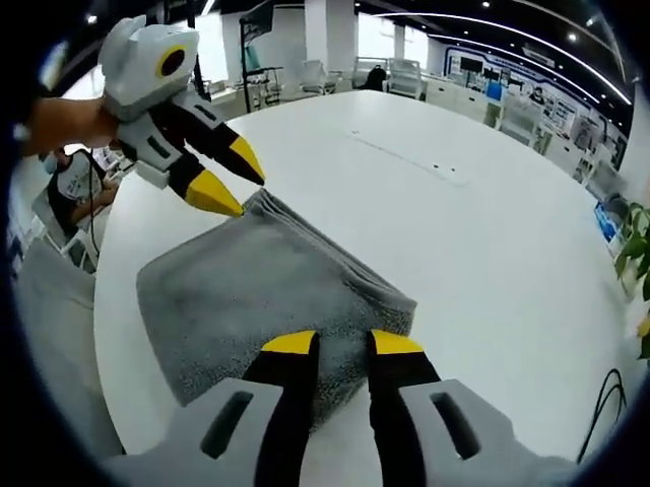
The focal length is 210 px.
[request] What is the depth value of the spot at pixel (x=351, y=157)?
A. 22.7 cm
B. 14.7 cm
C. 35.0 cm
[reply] C
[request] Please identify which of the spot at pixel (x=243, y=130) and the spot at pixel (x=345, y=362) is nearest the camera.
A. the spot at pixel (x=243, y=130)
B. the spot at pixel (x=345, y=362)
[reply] B
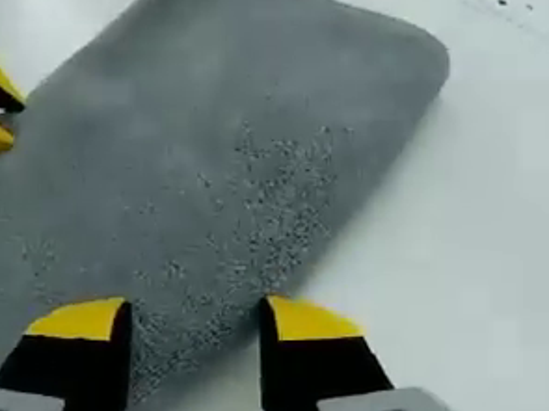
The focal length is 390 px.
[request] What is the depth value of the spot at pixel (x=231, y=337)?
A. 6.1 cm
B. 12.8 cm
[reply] B
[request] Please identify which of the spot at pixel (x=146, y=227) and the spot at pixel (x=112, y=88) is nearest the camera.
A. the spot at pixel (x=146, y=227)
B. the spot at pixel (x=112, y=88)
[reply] A
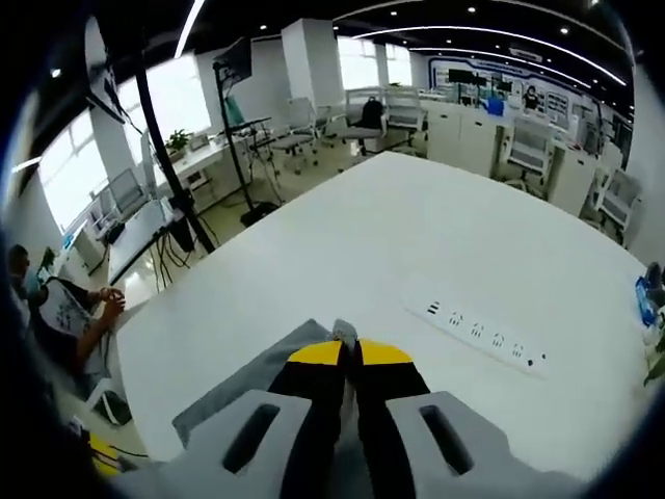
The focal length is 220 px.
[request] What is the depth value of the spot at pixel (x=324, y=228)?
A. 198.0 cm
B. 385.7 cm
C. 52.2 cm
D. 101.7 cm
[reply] C
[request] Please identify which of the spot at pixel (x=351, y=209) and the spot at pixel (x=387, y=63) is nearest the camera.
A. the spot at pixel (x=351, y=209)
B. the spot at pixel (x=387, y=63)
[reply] A
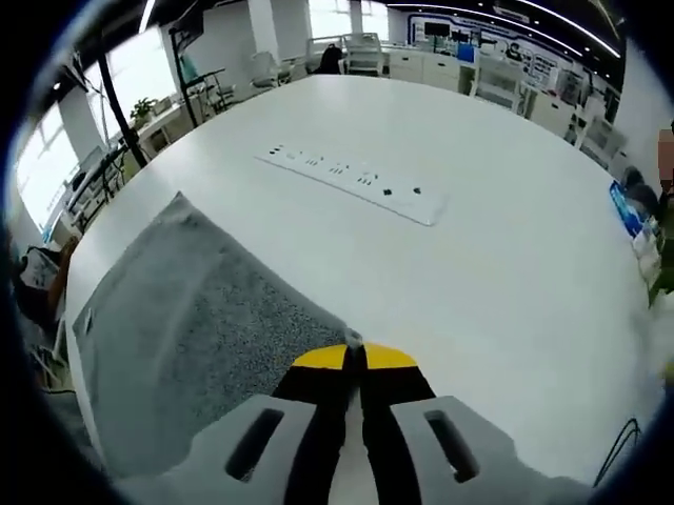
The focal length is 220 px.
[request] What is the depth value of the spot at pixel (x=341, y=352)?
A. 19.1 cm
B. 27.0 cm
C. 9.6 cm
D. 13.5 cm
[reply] C
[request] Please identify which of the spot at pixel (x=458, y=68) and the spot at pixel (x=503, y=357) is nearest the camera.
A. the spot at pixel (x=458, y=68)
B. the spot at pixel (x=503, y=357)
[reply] B
